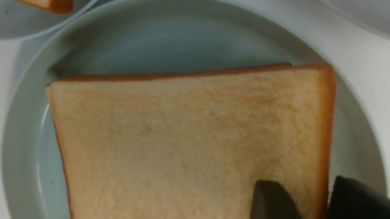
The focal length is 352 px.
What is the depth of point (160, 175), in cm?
13.7
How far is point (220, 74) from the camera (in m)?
0.12
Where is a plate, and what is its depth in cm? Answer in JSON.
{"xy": [26, 149], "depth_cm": 20.5}
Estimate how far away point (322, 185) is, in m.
0.12
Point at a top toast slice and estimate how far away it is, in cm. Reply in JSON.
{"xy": [169, 149], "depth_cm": 13.3}
